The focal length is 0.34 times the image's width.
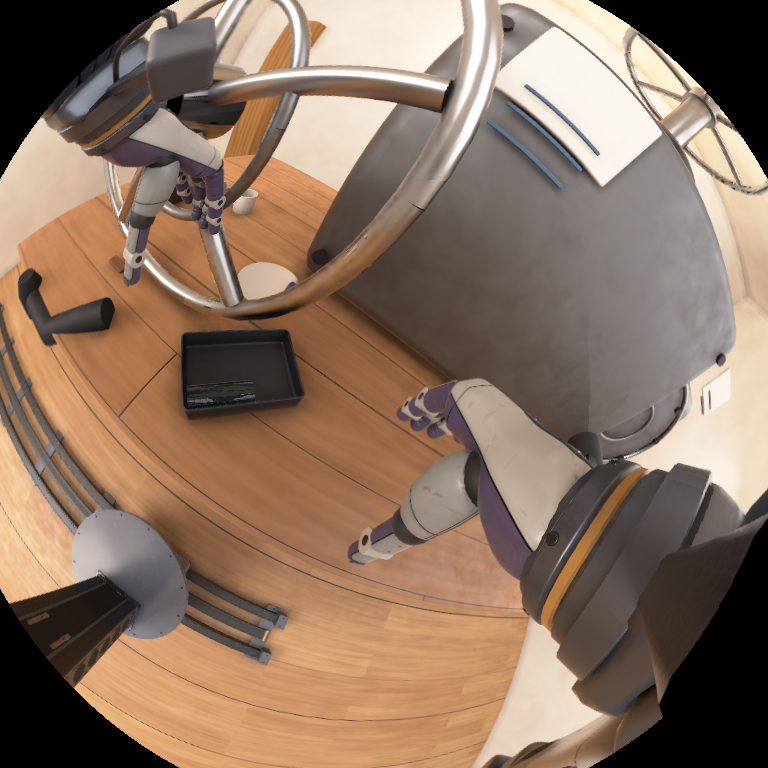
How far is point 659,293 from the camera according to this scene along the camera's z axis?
0.26 metres

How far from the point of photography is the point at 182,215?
0.21 metres

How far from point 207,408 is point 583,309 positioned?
594 mm

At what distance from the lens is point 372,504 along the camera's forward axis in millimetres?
364

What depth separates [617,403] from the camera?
1.451 feet

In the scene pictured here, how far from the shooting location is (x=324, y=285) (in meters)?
0.23

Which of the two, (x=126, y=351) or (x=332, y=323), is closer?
(x=126, y=351)

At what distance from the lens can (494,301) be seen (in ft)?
1.36

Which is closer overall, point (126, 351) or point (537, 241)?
point (126, 351)

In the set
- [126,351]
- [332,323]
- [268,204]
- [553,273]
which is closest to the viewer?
[126,351]

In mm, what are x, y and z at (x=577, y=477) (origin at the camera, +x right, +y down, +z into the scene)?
(58, 28, 60)

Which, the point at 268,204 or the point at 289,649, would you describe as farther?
the point at 289,649

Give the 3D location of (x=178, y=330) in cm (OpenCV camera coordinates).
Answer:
(-31.8, -8.3, 31.3)

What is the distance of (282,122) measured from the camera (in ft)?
0.43

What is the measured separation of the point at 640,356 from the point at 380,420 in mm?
552

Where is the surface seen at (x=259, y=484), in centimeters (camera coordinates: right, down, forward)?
(-16.0, 12.9, 29.3)

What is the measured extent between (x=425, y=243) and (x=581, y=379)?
41.9 cm

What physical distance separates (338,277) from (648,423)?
851 mm

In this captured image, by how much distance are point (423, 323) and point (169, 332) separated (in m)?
0.45

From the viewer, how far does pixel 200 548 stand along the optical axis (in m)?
0.72

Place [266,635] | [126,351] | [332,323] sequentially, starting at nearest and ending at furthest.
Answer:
[126,351]
[332,323]
[266,635]

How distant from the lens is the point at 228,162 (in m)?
0.60

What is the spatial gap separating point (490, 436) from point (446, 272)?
0.39 meters
